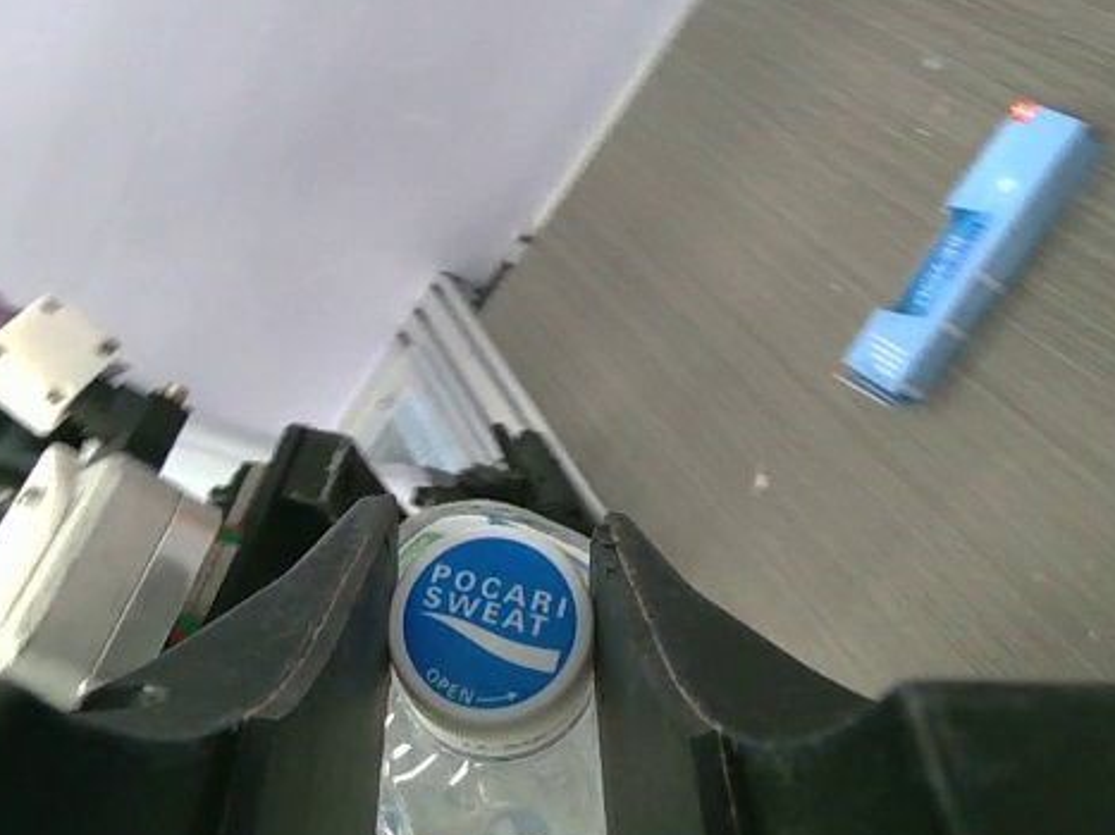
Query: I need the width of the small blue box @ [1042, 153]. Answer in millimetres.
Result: 41 millimetres
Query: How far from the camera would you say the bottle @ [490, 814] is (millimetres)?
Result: 167 millimetres
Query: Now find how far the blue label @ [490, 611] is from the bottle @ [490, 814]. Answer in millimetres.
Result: 54 millimetres
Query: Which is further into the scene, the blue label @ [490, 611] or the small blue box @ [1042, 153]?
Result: the small blue box
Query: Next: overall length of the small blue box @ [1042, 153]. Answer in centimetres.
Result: 17 centimetres
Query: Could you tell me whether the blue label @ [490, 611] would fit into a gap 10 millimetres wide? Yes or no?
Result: no
